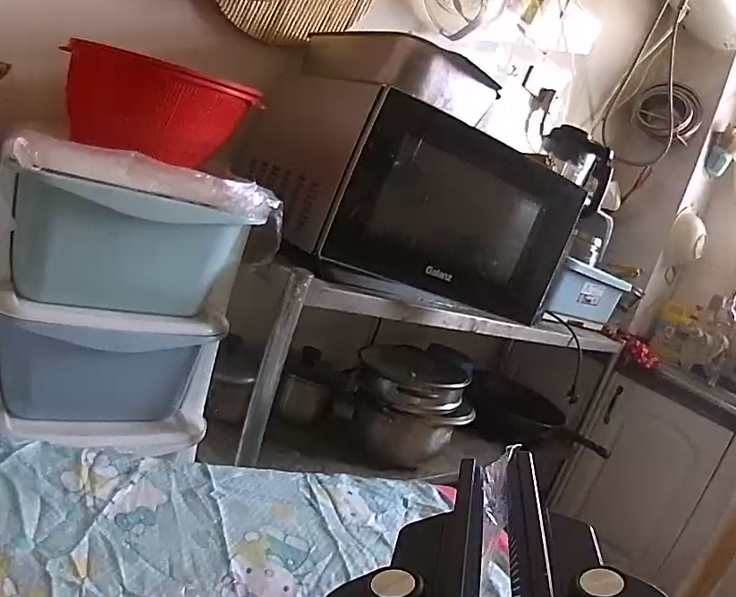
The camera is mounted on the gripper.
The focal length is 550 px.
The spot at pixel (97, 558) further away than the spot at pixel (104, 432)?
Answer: no
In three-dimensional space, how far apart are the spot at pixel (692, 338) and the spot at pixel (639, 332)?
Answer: 0.22 m
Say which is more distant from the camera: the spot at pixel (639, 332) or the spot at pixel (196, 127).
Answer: the spot at pixel (639, 332)
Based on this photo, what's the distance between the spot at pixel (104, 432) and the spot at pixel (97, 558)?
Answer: 0.28 m
